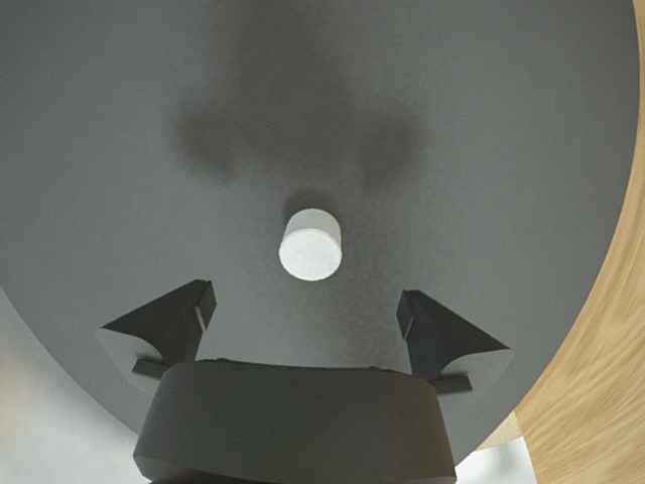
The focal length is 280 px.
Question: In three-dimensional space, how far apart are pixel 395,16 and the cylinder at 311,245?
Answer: about 127 millimetres

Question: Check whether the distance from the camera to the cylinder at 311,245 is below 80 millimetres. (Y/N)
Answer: N

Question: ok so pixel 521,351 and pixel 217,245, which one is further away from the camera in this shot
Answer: pixel 521,351

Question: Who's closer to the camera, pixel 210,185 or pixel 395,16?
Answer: pixel 395,16

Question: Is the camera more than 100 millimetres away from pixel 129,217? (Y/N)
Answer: Y

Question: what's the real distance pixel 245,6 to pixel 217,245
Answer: about 146 millimetres

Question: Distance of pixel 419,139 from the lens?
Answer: about 136 millimetres

